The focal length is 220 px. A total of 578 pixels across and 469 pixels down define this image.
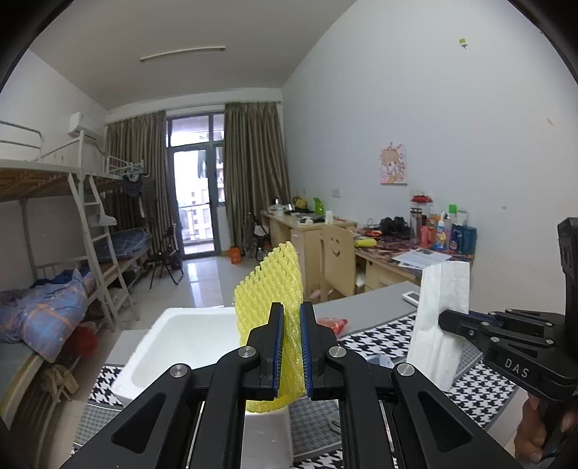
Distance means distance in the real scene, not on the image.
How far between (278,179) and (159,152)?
2.182m

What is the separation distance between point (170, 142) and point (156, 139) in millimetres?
317

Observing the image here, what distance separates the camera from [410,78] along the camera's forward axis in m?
1.026

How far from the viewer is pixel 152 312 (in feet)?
6.322

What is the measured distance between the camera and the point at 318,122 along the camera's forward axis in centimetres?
243.4

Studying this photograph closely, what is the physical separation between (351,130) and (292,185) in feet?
6.193

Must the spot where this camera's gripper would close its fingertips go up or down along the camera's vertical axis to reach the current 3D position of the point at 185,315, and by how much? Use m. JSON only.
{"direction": "down", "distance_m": 0.057}

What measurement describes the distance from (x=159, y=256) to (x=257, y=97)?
3.200 meters

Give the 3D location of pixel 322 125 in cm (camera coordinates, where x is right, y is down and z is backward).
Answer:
(38.1, -152.5, -237.3)

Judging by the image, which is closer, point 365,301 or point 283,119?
point 365,301

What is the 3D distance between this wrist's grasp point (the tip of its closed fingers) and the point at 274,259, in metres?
0.045

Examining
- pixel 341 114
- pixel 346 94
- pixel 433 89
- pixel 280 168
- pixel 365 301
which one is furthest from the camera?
pixel 280 168

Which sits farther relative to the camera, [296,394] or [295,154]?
[295,154]

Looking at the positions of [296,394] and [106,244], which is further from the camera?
[106,244]

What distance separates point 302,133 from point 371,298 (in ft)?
9.784

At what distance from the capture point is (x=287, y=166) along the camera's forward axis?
3.746 metres

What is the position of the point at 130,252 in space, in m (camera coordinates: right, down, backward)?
(-2.152, 0.011, -2.419)

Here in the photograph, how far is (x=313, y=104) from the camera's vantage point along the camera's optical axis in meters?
2.453

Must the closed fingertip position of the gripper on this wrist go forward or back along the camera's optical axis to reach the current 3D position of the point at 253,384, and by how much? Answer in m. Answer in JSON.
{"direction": "back", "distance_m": 0.064}

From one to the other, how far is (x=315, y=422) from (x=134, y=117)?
4.539m

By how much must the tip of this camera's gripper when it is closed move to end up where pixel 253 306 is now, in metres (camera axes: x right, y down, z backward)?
(-0.025, 0.003, -0.018)

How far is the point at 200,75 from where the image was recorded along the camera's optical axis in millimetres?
2479

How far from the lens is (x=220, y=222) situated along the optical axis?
3805mm

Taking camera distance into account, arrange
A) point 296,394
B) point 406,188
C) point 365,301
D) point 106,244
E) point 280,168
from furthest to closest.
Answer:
1. point 280,168
2. point 106,244
3. point 406,188
4. point 365,301
5. point 296,394

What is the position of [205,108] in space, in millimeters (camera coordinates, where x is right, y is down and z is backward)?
(-1520, -2561, -3156)

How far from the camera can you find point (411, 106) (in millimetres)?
1134

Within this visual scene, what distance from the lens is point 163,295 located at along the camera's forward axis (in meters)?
2.322
